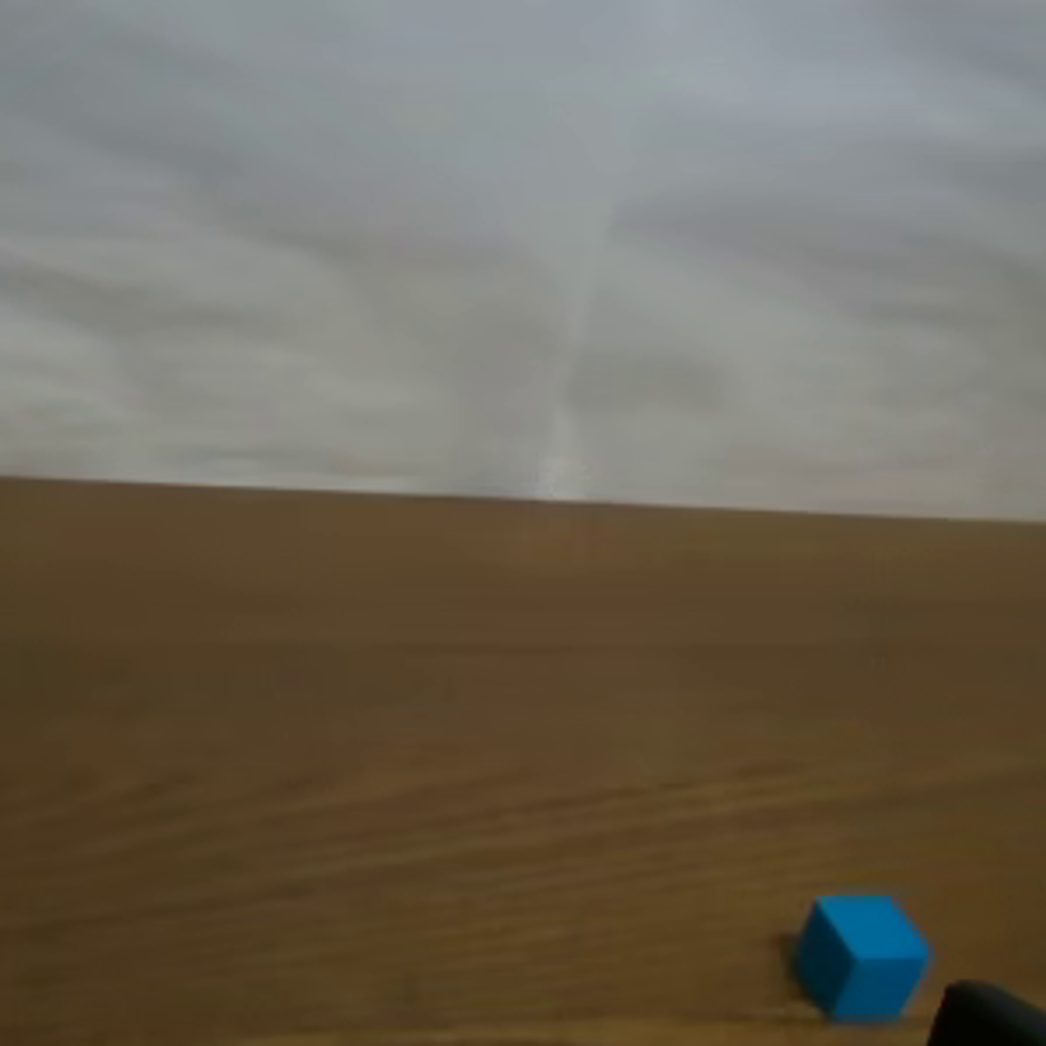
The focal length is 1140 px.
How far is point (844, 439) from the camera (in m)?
0.701
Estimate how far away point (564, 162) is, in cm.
58.4
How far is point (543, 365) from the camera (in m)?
0.642
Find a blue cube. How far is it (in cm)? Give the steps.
Position in the image: (862, 953)
Endpoints: (862, 897), (862, 1023)
Span in pixels = 1023 - 897 = 126 px
True span ~ 3.8 cm
Distance from the camera = focal length * true span / span in pixels = 1140 * 3.8 / 126 = 34.4 cm
